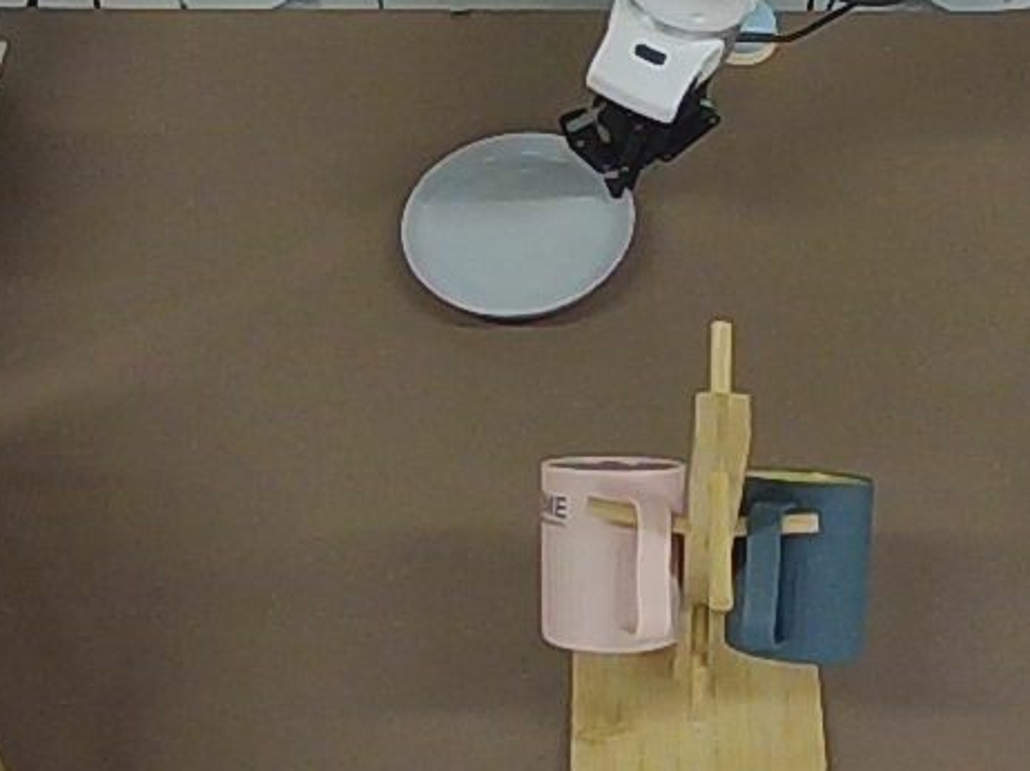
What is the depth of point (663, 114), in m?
0.905
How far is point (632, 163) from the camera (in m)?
1.078
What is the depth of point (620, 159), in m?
1.057
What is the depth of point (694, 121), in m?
1.057
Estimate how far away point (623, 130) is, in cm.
102.5
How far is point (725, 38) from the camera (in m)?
0.926
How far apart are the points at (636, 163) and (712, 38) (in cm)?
18.0
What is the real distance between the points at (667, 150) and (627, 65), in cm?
17.6
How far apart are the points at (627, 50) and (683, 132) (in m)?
0.168
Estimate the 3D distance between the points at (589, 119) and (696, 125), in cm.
9.3
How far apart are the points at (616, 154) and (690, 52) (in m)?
0.165
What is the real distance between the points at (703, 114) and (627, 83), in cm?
16.7
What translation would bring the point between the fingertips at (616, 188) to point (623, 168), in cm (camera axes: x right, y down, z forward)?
0.6, -1.3, -4.5
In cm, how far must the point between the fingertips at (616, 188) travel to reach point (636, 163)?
4.8
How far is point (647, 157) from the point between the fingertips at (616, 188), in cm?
5.7
